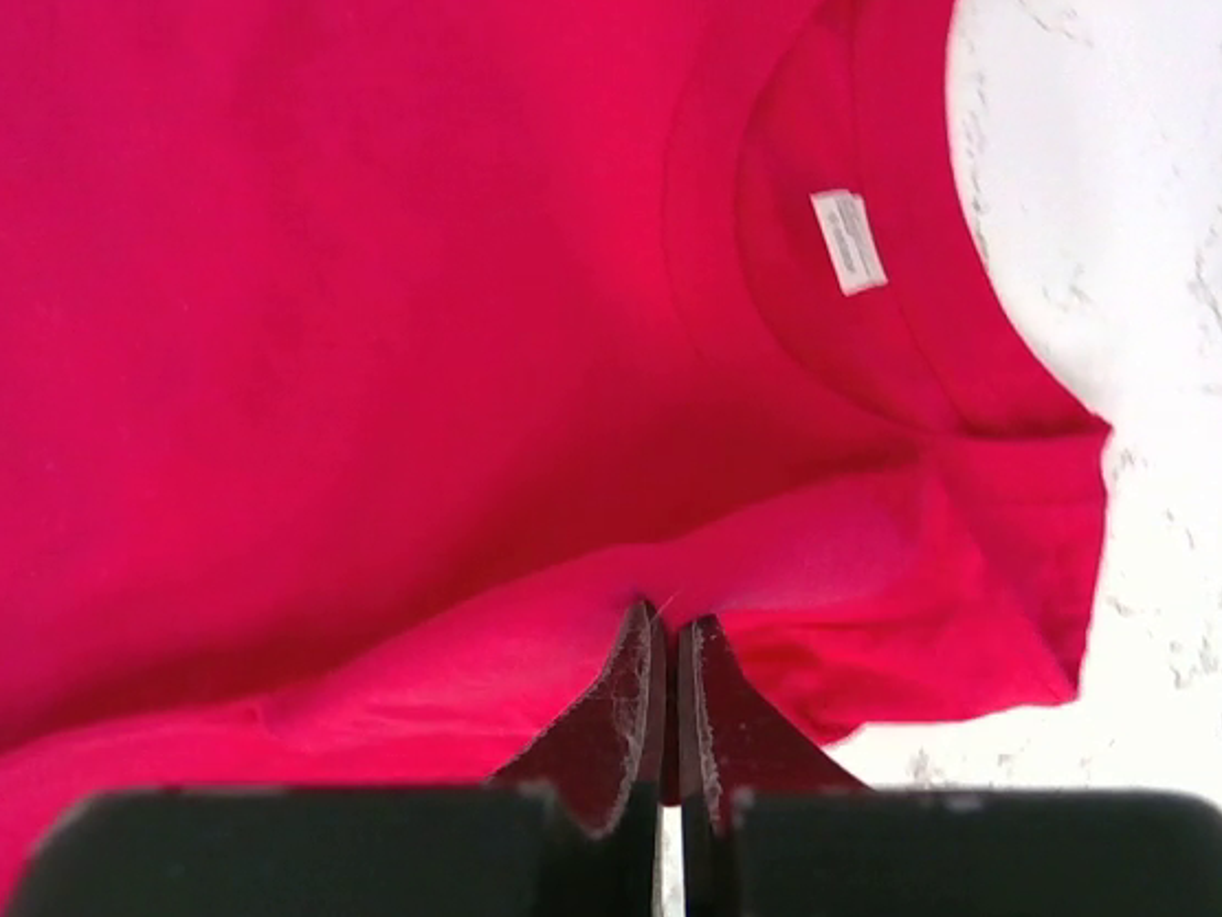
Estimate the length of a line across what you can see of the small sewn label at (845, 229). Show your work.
True size ~ 2.8 cm
Edge pixels: (833, 190), (864, 288)
Apparent size = sqrt((864 - 833)**2 + (288 - 190)**2) = 103 px
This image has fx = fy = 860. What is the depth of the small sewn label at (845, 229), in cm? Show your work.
Distance from the camera = focal length * true size / apparent size = 860 * 2.8 / 103 = 23.4 cm
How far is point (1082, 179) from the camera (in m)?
0.246
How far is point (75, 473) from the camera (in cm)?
24.6
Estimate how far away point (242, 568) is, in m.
0.255
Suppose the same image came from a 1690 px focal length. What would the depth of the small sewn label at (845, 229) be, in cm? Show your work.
Distance from the camera = focal length * true size / apparent size = 1690 * 2.8 / 103 = 45.9 cm
